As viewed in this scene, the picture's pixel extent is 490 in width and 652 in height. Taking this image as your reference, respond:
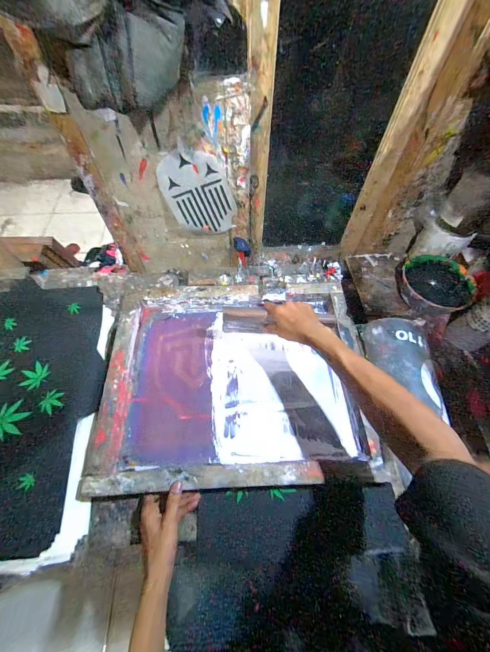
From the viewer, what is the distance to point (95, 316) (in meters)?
0.65

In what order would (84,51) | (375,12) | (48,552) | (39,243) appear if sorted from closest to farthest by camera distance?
(84,51)
(48,552)
(375,12)
(39,243)

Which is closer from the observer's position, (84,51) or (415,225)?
(84,51)

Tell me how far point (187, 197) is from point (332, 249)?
1.766 ft

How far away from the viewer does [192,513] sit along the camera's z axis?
0.52 meters

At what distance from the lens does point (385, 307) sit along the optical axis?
746mm

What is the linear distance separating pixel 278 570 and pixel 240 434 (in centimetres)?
23.8

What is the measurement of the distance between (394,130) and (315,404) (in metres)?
0.68

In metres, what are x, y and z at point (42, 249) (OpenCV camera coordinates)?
(-0.764, -0.290, 1.021)

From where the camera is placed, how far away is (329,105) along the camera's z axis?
756 mm

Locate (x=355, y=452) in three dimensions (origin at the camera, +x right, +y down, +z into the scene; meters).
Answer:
(0.226, 0.258, 0.550)

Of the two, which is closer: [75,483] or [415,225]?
[75,483]

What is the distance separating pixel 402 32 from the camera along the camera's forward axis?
0.61 meters

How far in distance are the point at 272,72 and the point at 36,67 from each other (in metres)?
0.43

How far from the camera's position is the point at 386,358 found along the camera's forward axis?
22.46 inches

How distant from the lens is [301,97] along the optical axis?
0.76 meters

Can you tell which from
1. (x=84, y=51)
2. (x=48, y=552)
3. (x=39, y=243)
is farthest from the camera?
(x=39, y=243)

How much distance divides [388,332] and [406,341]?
45mm

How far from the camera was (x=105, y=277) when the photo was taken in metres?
0.80

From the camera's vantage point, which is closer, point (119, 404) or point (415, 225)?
point (119, 404)

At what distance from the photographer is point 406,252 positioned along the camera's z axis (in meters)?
0.80

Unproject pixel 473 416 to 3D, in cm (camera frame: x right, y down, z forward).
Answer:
(53.1, 21.1, 62.8)

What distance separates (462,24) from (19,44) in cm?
76.8
